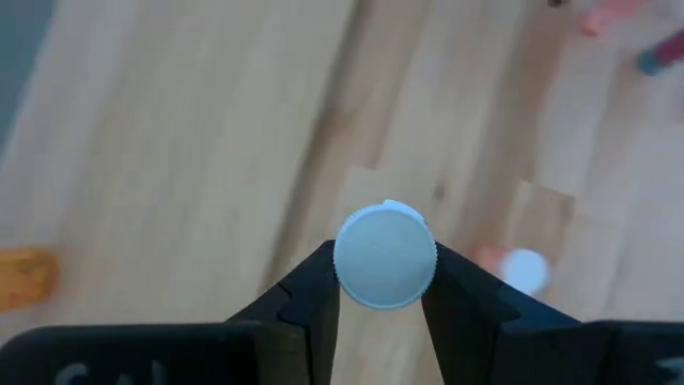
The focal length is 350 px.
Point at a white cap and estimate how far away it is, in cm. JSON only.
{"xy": [386, 246], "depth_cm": 8.8}
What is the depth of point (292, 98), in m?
0.231
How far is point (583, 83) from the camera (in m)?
0.270
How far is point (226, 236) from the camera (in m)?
0.228
